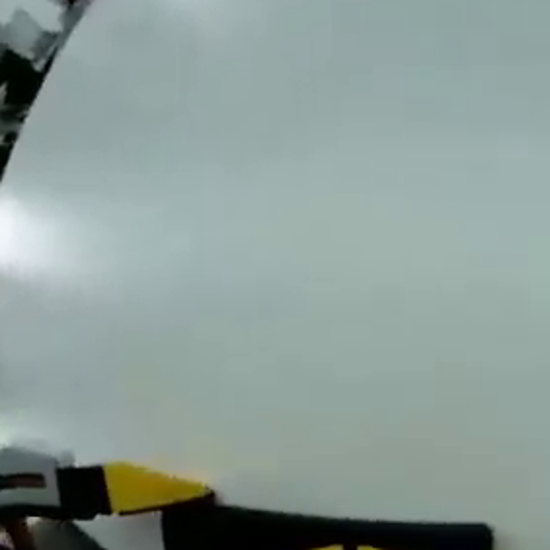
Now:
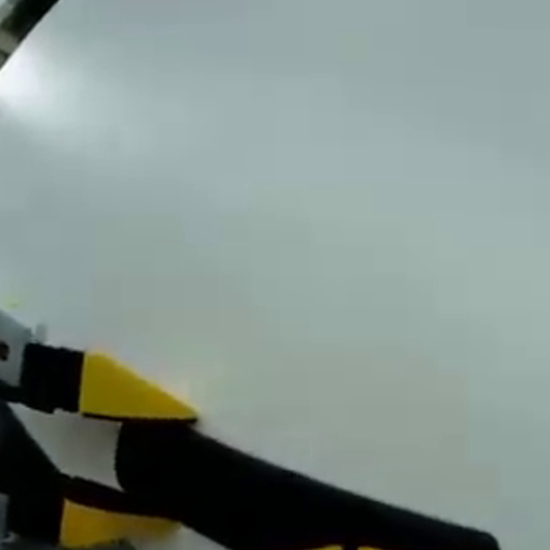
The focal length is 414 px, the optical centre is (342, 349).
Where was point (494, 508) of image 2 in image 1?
[496, 499]
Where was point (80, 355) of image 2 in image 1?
[101, 467]
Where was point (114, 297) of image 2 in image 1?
[128, 405]
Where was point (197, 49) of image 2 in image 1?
[132, 166]
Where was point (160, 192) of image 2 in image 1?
[137, 304]
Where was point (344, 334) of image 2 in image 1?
[306, 378]
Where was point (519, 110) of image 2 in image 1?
[399, 104]
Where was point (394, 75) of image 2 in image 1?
[286, 125]
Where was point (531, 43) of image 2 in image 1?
[395, 35]
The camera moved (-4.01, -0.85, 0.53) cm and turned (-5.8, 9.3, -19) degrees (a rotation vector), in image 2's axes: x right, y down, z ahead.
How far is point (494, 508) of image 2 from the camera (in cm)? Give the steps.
In image 1: (496, 499)
Lens distortion: too large to triangulate
Depth: about 12.7 cm
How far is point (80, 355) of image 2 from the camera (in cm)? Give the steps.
In image 1: (101, 467)
Lens distortion: too large to triangulate
Depth: about 12.3 cm
